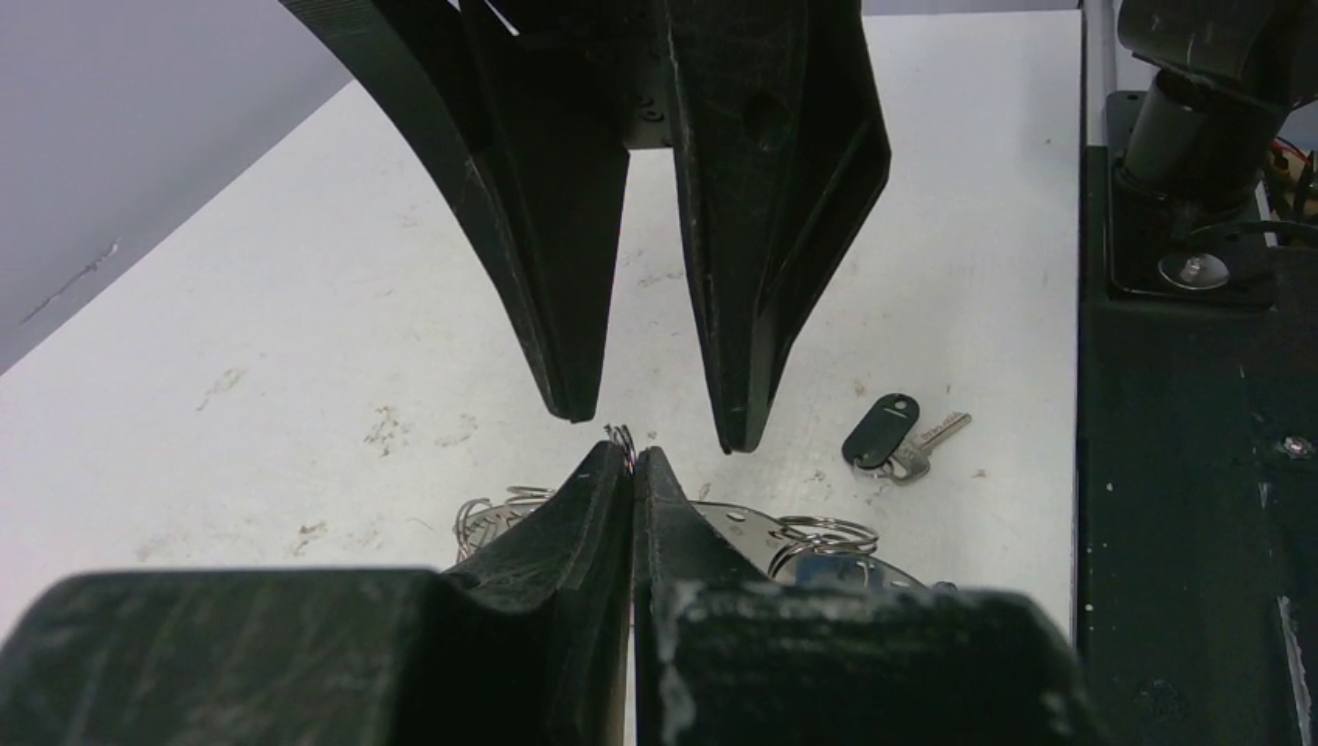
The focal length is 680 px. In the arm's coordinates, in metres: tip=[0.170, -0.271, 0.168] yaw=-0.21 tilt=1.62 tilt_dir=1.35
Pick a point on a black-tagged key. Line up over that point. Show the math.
Black-tagged key: at (871, 443)
Going straight down, the gripper lands at: (713, 687)
Offset right in the picture ≈ 0.080 m
Offset up in the picture ≈ 0.104 m
Picture right, in the arm's axes = (cos(yaw), sin(yaw)) = (cos(-0.21), sin(-0.21)) = (0.978, -0.208)
Picture up, in the arm's axes = (-sin(yaw), cos(yaw)) = (0.208, 0.978)
Move = offset right * picture right + offset up * picture up = 0.080 * (0.978, -0.208) + 0.104 * (0.208, 0.978) = (0.100, 0.085) m
Target = tip + move = (0.170, -0.271) + (0.100, 0.085) = (0.270, -0.186) m
Distance to move = sqrt(0.100^2 + 0.085^2) = 0.131 m
Lined up before the move (within 0.02 m)? 0.131 >= 0.02, so no
